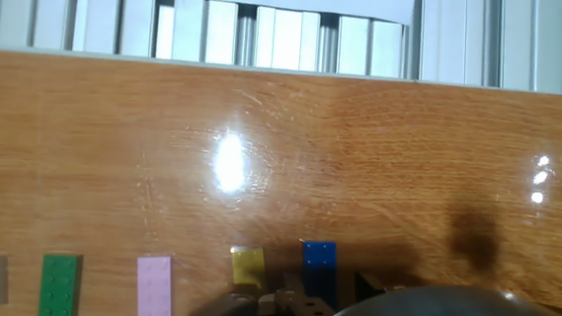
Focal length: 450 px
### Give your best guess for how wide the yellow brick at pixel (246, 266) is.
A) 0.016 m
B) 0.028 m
A) 0.016 m

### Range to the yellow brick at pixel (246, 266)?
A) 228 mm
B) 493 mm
A) 228 mm

